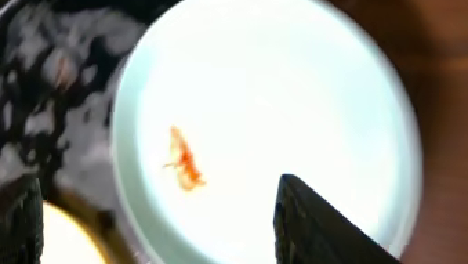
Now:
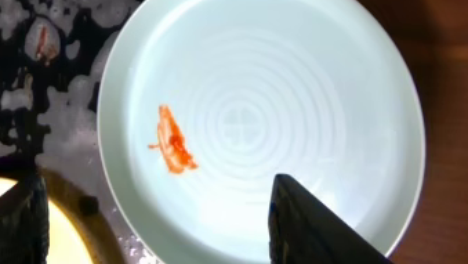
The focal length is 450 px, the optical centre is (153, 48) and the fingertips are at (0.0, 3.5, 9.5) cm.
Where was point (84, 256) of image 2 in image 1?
out of view
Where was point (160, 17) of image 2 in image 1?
[167, 41]
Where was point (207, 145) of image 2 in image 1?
[216, 164]
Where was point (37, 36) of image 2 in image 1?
[57, 63]
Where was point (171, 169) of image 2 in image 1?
[183, 186]
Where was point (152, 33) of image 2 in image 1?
[160, 57]
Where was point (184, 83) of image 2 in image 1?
[192, 104]
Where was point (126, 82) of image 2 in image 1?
[137, 103]
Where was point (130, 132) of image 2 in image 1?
[143, 150]
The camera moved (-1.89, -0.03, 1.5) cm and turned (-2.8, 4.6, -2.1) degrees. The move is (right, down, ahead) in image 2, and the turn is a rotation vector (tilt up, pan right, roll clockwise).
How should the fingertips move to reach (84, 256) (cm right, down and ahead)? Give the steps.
In image 1: out of view, so can't triangulate
Depth ≈ 29.4 cm
Right of the camera = (x - centre x) * depth / focal length = (84 - 153) * 29.4 / 450 = -4.5 cm
Down from the camera = (y - centre y) * depth / focal length = (256 - 48) * 29.4 / 450 = 13.6 cm
From the fingertips = (right, down, depth) - fingertips = (-4.5, 13.6, 29.4) - (0.0, 3.5, 9.5) = (-4.5, 10.1, 19.9) cm
Between the fingers? no
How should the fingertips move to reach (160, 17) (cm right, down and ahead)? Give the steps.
In image 1: (167, 41)
Lens distortion: small
Without the rotation = (167, 41) rotated by (2.8, -4.6, 2.1) degrees = (131, 19)
Shift in x = 131 - 160 = -29 px
Pixels from centre = 131 - 153 = -22 px
Depth = (focal length * move right - pixels from centre * move ahead) / shift = (450 * (-1.89) - (-22) * 1.5) / (-29) = (-850.5 - (-33)) / (-29) = -817.5 / (-29) = 28.2 cm
Right of the camera = (x - centre x) * depth / focal length = (160 - 153) * 28.2 / 450 = 0.4 cm
Down from the camera = (y - centre y) * depth / focal length = (17 - 48) * 28.2 / 450 = -1.9 cm
From the fingertips = (right, down, depth) - fingertips = (0.4, -1.9, 28.2) - (0.0, 3.5, 9.5) = (0.4, -5.4, 18.7) cm
Between the fingers? no
